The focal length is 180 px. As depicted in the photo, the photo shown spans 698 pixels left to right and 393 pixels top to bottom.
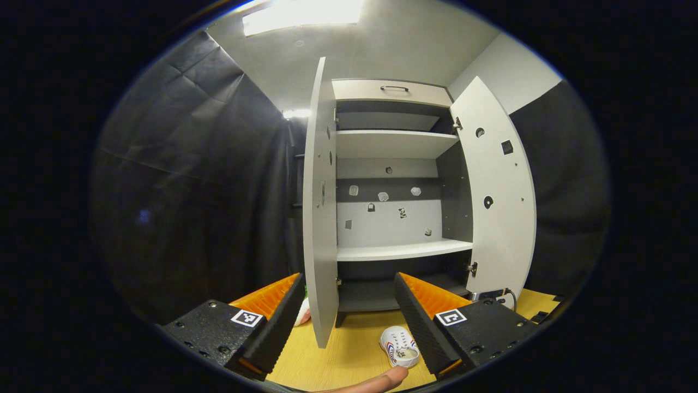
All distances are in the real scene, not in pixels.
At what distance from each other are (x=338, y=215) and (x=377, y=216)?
157 mm

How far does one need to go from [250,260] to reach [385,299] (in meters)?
0.656

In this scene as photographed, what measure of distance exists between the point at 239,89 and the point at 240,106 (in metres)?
0.124

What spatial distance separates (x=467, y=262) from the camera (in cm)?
47.8

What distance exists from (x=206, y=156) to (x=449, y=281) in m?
1.108

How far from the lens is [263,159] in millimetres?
897

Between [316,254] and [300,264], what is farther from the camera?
[300,264]

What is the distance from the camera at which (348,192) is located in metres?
0.711

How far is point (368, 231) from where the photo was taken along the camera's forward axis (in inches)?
27.68

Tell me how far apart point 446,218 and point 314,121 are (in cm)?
66.6

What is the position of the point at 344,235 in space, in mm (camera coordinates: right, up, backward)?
(-15, -173, -697)

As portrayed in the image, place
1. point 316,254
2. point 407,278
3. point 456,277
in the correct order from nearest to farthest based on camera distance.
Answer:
point 407,278
point 316,254
point 456,277

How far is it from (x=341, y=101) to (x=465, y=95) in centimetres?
47.5

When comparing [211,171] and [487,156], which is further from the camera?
[211,171]

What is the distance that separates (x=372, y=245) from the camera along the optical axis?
698mm

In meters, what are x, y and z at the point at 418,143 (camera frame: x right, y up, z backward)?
(0.266, 0.235, -0.596)

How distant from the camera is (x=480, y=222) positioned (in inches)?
16.88

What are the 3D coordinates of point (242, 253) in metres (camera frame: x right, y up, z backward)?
(-0.500, -0.298, -0.679)

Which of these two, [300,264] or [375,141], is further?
[300,264]

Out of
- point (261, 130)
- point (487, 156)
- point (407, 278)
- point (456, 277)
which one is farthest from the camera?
point (261, 130)

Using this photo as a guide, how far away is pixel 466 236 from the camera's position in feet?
1.680

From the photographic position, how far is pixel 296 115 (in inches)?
42.77

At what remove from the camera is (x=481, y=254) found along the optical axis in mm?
396
